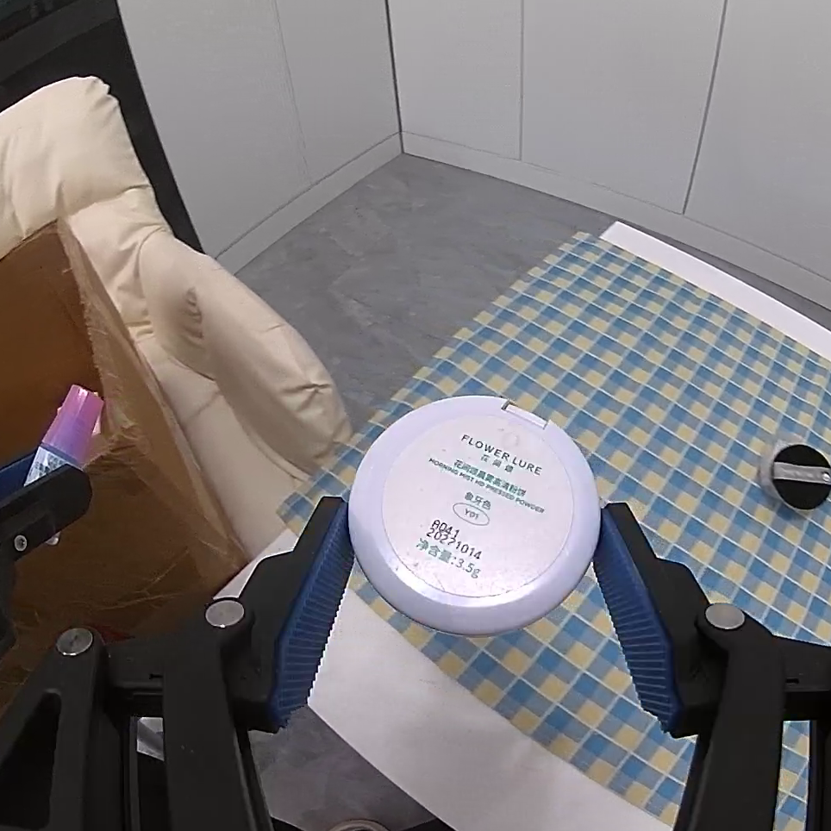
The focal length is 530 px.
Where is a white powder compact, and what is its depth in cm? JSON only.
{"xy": [473, 509], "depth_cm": 11.1}
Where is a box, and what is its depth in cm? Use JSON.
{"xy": [37, 327], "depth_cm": 35.8}
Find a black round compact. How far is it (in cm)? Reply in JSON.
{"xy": [799, 475], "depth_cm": 32.7}
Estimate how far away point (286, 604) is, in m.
0.079
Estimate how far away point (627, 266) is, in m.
0.517
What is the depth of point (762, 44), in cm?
79.3
